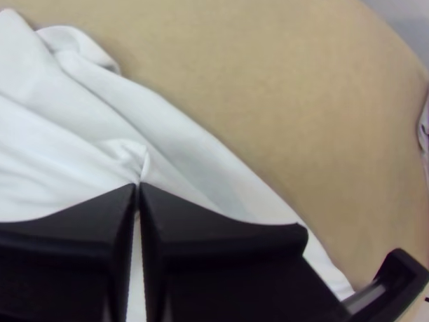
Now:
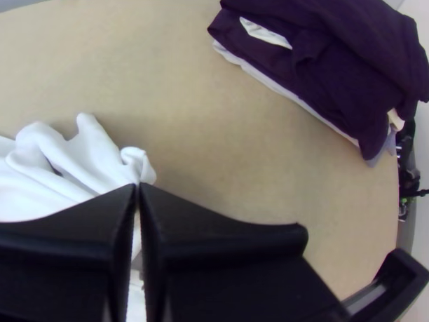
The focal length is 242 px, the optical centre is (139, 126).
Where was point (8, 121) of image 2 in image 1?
[198, 83]
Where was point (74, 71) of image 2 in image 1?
[315, 64]
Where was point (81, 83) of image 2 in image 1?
[324, 88]
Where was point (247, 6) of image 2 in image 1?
out of view
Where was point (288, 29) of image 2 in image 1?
out of view
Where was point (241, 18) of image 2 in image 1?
out of view
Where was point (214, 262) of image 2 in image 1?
on the gripper
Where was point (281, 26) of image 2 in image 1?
out of view
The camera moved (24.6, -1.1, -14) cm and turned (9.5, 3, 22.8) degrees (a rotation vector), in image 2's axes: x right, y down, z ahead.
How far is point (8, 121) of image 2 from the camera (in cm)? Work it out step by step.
Same point in image 1: (198, 83)
Lens distortion: too large to triangulate
Depth by eye ≈ 35.6 cm
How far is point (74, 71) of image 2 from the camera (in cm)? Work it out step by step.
Same point in image 1: (315, 64)
Lens distortion: too large to triangulate
Depth by eye ≈ 36.3 cm
